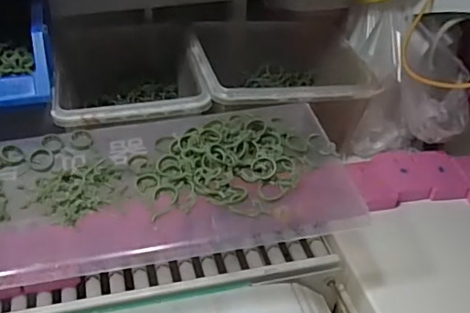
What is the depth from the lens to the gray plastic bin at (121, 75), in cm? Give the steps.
Edge pixels: (53, 79), (206, 73)
Physical size parallel to the image plane ≈ 18.1 cm
Size in the image = √((206 - 53)² + (79 - 73)²) = 153 px
Focal length ≈ 530 px
Depth = focal length · physical size / size in the image = 530 · 18.1 / 153 = 62.7 cm
